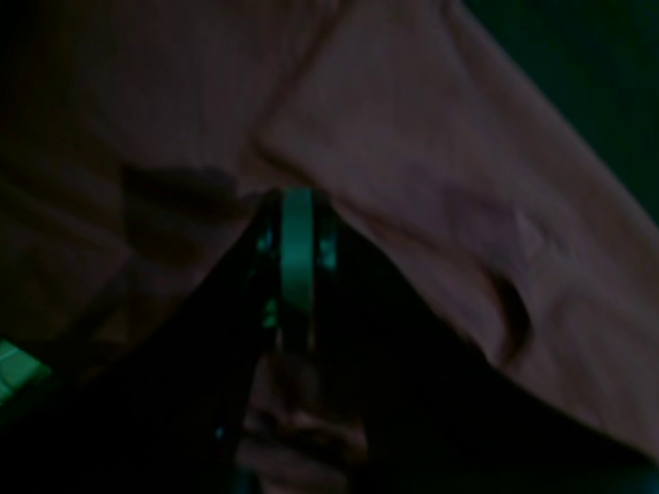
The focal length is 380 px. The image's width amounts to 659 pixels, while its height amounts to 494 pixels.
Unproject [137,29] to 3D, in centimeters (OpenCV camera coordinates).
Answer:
(-7.0, -7.9, 13.2)

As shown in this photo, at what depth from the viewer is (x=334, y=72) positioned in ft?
0.468

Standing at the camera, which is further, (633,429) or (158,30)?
(633,429)

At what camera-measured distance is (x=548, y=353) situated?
17.1 centimetres

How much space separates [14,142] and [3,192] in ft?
0.067

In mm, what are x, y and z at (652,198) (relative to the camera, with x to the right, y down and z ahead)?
(143, -22, 176)

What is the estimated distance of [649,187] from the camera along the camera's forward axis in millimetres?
175

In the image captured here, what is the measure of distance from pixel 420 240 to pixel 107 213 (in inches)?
5.00

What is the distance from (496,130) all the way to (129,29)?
0.146 metres

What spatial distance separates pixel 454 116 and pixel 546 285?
3.23 inches

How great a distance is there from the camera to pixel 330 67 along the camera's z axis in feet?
0.466

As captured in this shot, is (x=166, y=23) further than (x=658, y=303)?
No

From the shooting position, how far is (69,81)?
13.3 cm

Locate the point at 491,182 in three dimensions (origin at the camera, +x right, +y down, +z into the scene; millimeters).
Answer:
(66, -27, 160)

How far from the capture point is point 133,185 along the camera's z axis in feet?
0.473

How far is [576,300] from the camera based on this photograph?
0.172 meters

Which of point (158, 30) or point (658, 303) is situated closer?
point (158, 30)

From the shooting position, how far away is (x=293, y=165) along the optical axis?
0.486 feet

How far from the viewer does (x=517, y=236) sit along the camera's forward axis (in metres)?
0.162

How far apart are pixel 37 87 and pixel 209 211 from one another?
0.078m

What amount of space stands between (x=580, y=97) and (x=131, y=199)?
0.192 m
